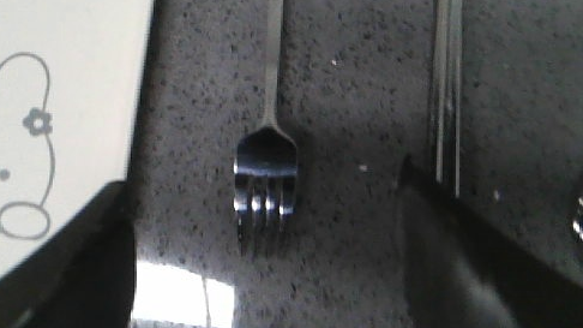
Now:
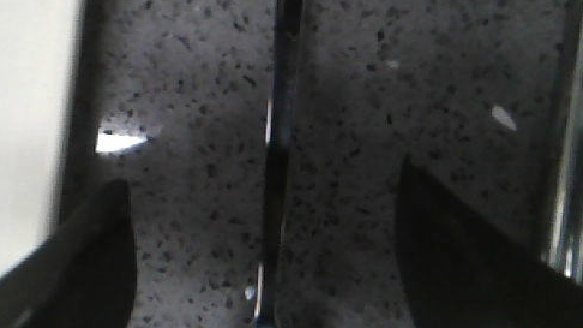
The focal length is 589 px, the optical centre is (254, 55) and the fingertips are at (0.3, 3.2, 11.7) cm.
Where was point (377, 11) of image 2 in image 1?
out of view
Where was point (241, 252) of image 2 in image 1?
[253, 98]
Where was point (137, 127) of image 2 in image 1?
[189, 23]
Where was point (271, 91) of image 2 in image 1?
[269, 0]
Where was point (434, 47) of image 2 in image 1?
out of view
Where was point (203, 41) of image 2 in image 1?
out of view
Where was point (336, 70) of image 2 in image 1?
out of view
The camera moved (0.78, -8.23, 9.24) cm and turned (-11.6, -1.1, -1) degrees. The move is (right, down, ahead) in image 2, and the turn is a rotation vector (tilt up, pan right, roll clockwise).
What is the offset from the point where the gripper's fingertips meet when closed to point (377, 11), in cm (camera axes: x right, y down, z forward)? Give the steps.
Match in image 1: out of view, so can't triangulate
Depth ≈ 14.8 cm
Right of the camera = (x - centre x) · depth / focal length = (377 - 254) · 14.8 / 589 = 3.1 cm
Down from the camera = (y - centre y) · depth / focal length = (11 - 55) · 14.8 / 589 = -1.1 cm
From the fingertips = (right, down, depth) - fingertips = (3.1, -1.1, 14.8) - (0.3, 3.2, 11.7) = (2.8, -4.3, 3.1) cm
Between the fingers? no
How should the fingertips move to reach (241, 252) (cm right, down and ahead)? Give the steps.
Match in image 1: (253, 98)
Lens distortion: small
Corrected for the turn = (253, 98) rotated by (11.6, 1.1, 1) degrees = (265, -22)
Parallax in y = -22 - 252 = -274 px
Pixels from centre = -22 - 55 = -77 px
Depth = (focal length · move down - pixels from centre · move ahead) / parallax = (589 · (-8.23) - (-77) · 9.24) / (-274) = (-4847.47 - (-711.48)) / (-274) = -4135.99 / (-274) = 15.1 cm
Right of the camera = (x - centre x) · depth / focal length = (241 - 254) · 15.1 / 589 = -0.3 cm
Down from the camera = (y - centre y) · depth / focal length = (252 - 55) · 15.1 / 589 = 5.1 cm
From the fingertips = (right, down, depth) - fingertips = (-0.3, 5.1, 15.1) - (0.3, 3.2, 11.7) = (-0.6, 1.9, 3.4) cm
Between the fingers? no
